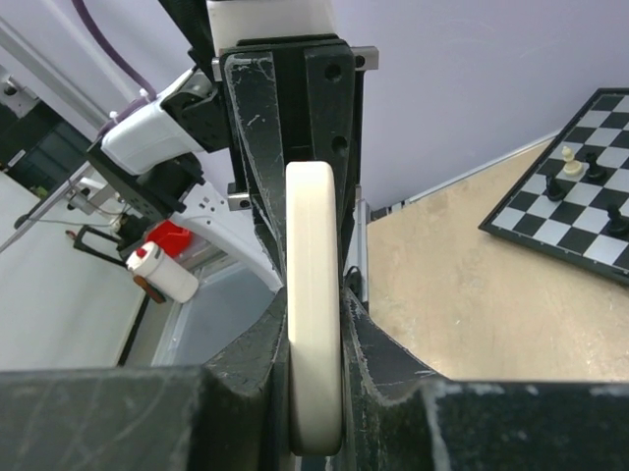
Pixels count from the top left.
camera-to-point column 15, row 248 minus camera-to-point column 474, row 92 in millimetres?
=> 1807
Estimate the camera's range to point column 243, row 317. Measure in millimetres.
=> 907
Which one is farther, camera-wise: point column 320, row 374 or point column 591, row 108?
=> point column 591, row 108
